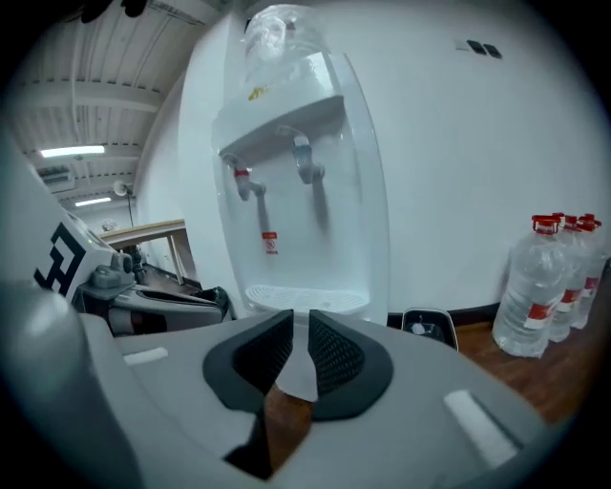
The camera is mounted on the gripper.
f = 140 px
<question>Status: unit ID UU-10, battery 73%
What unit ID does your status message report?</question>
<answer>The unit ID is UU-10.</answer>
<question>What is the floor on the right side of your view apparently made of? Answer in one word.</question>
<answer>Wood</answer>
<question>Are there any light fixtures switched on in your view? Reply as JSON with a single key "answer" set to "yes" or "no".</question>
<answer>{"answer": "yes"}</answer>
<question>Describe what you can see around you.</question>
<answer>A white machine with two taps and a large clear bottle on top stands against a white wall, just beyond my gripper. To the right, several big clear bottles with red caps are on the floor near a small dark bin, and to the left there is grey and white equipment, a table and a ceiling with lights.</answer>
<question>Give me the depth of pixel column 404, row 325. Use metres. No need to be exact.</question>
<answer>0.39 meters</answer>
